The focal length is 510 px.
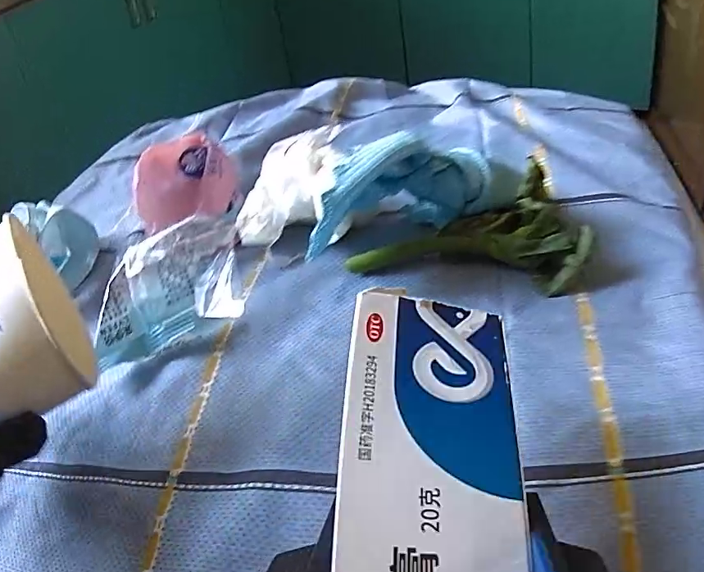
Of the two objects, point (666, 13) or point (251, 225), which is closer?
point (251, 225)

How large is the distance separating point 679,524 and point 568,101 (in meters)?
0.37

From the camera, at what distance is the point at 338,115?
0.42 m

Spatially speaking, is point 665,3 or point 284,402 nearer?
point 284,402

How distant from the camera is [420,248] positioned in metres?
0.23

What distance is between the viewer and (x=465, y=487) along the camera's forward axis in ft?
0.32

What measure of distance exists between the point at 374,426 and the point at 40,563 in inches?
6.25

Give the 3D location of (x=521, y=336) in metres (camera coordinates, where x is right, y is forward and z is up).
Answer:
(0.067, 0.192, -0.019)

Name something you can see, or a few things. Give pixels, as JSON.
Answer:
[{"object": "clear wrapper", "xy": [169, 297]}]

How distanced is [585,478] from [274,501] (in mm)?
103

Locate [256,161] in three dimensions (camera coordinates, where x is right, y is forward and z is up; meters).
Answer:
(-0.072, 0.367, 0.094)

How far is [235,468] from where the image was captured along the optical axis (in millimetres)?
170

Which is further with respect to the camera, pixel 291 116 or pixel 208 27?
pixel 208 27

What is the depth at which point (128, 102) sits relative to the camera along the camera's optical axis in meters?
1.00

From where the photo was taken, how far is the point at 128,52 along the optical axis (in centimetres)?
97.0

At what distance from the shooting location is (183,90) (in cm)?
118.7

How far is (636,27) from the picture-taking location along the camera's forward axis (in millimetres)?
1332

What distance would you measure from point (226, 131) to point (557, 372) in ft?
1.28
